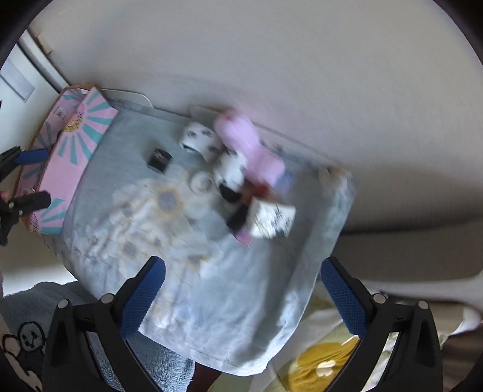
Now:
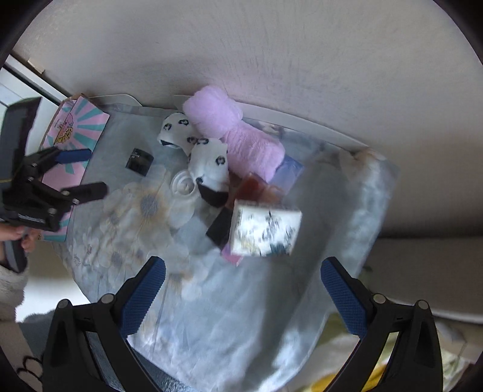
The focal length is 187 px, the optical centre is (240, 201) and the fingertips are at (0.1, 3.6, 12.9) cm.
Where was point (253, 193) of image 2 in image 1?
[263, 194]
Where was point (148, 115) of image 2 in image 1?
[161, 118]
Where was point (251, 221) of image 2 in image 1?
[266, 212]
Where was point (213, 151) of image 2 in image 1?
[239, 162]
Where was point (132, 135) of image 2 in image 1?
[144, 134]
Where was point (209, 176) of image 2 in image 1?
[234, 180]
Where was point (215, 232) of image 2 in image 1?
[231, 221]
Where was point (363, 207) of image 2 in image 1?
[335, 206]
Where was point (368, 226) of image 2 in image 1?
[338, 219]
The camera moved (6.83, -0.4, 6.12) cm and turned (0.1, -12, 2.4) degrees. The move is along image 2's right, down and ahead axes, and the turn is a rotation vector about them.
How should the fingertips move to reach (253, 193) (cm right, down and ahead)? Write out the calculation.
In image 1: (263, 194)
Lens distortion: small
Without the rotation = (263, 194) rotated by (-0.1, 12, -2.4) degrees = (304, 192)
Disparity in x = 304 - 253 = 51 px
Pixels from centre = 304 - 240 = 64 px
Depth = (focal length * move right - pixels from centre * move ahead) / disparity = (187 * 6.83 - 64 * 6.12) / 51 = (1277.21 - 391.68) / 51 = 885.53 / 51 = 17.4 cm
Right of the camera = (x - centre x) * depth / focal length = (253 - 240) * 17.4 / 187 = 1.2 cm
Down from the camera = (y - centre y) * depth / focal length = (193 - 201) * 17.4 / 187 = -0.7 cm
Offset = (right, down, depth) - fingertips = (1.2, -0.7, 17.4) - (0.1, 3.6, 12.9) = (1.1, -4.3, 4.5) cm
Between the fingers? no
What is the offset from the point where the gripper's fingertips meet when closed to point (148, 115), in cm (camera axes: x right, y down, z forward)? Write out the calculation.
In image 1: (161, 118)
Lens distortion: too large to triangulate
Estimated depth: about 25.7 cm
Right of the camera: about -15.2 cm
Down from the camera: about -14.4 cm
Offset = (right, down, depth) - fingertips = (-15.2, -14.4, 25.7) - (0.1, 3.6, 12.9) = (-15.3, -18.0, 12.8) cm
Between the fingers? no
